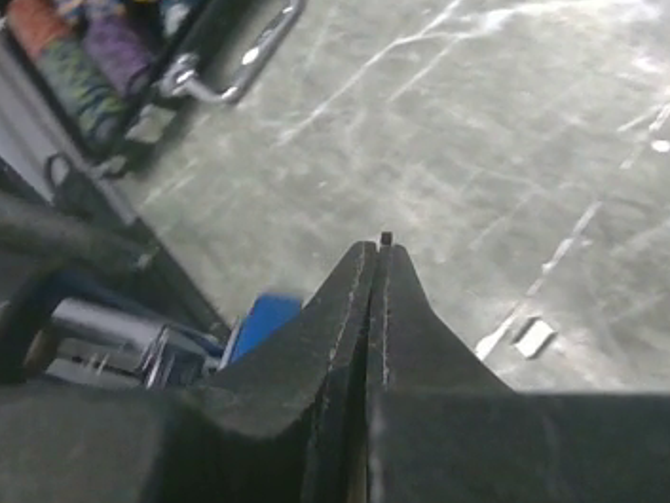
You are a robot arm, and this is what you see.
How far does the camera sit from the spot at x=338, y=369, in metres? 0.087
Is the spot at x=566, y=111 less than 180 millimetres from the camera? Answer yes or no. no
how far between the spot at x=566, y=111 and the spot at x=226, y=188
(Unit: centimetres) 24.5
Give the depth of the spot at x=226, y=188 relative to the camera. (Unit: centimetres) 52.5
